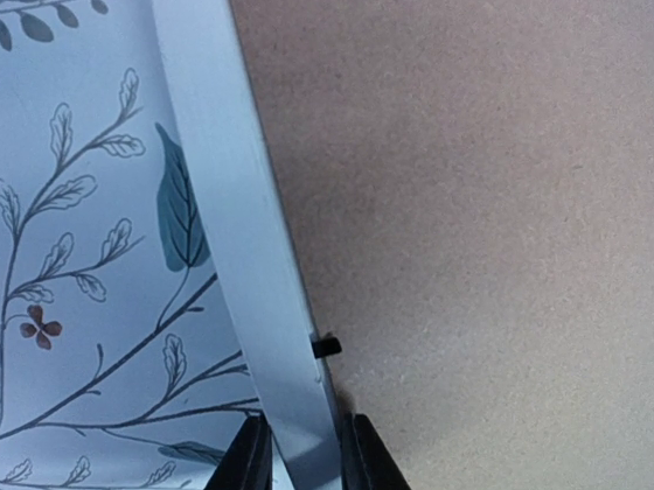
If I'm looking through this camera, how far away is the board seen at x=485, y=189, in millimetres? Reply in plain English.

The depth of the board seen at x=485, y=189 is 100 mm.

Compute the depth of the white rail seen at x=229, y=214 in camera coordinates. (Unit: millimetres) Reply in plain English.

The distance between the lens and the white rail seen at x=229, y=214 is 84 mm.

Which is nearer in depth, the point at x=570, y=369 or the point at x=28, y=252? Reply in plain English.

From the camera's viewpoint, the closer of the point at x=570, y=369 and the point at x=28, y=252 is the point at x=28, y=252.

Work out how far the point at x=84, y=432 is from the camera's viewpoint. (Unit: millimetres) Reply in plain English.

Looking through the camera, the point at x=84, y=432 is about 90 mm away.

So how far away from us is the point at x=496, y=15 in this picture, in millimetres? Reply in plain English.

The point at x=496, y=15 lies at roughly 94 mm from the camera.

